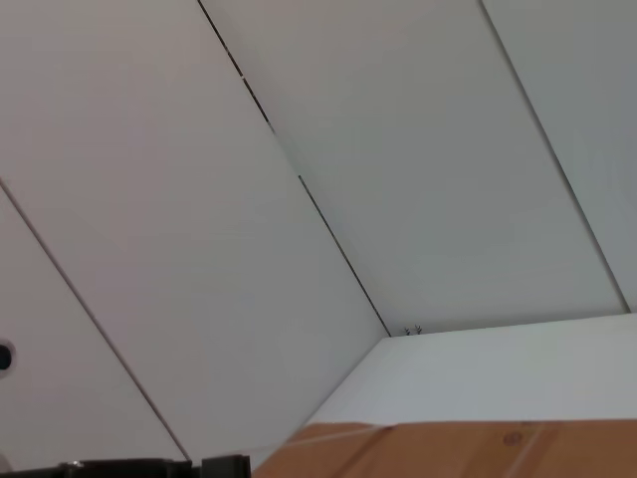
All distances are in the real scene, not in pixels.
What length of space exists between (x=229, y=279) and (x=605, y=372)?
0.482 metres

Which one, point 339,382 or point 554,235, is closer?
point 554,235

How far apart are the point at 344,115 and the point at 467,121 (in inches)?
7.24

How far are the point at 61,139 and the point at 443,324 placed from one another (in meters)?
0.588

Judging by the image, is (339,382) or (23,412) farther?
(339,382)

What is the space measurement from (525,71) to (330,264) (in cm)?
44.2

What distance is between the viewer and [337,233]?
970mm

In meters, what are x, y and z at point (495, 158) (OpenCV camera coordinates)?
(0.203, -0.098, 0.725)

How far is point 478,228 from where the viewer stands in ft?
2.599

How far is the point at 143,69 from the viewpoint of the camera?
807mm

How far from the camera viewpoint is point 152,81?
812mm

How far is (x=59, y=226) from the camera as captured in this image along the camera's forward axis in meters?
0.699

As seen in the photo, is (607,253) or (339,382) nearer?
(607,253)

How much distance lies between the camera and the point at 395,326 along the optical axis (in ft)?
3.274

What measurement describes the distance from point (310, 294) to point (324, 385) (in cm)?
14.2

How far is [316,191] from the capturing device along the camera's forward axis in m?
0.954

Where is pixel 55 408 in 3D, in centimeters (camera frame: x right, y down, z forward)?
(-29.4, 18.3, 66.3)

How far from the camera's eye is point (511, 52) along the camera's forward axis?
648mm

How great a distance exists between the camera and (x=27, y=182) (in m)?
0.682

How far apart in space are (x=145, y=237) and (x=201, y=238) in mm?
80

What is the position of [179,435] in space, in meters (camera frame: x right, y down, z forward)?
(-0.182, 0.244, 0.757)
